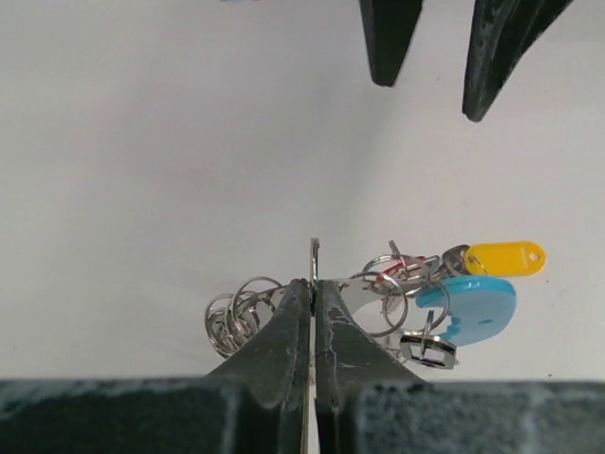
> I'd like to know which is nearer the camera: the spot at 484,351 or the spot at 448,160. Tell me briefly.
The nearer one is the spot at 484,351.
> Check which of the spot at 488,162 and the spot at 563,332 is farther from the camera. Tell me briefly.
I'd go with the spot at 488,162.
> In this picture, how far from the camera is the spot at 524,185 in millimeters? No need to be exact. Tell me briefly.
The spot at 524,185 sits about 326 mm away.
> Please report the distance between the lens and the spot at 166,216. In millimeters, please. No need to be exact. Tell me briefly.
That's 394 mm.
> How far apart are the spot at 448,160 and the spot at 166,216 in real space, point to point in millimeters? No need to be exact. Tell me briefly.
Straight line: 220 mm.
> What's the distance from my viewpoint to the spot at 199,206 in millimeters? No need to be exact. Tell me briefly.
Maybe 390 mm.
